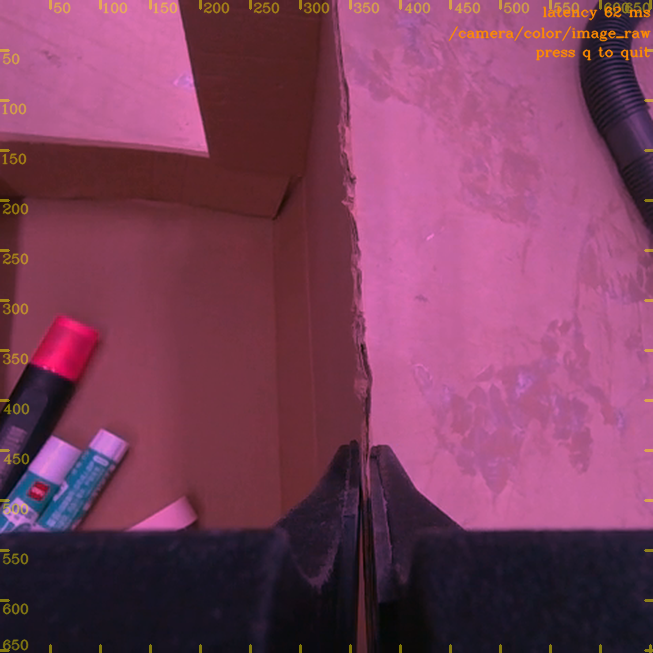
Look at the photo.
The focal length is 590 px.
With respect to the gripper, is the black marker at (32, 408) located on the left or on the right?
Pretty sure it's left.

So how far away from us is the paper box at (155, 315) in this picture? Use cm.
That's 37.8 cm.

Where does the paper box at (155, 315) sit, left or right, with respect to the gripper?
Left.

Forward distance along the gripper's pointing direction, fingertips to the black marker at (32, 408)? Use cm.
Approximately 11.2 cm.

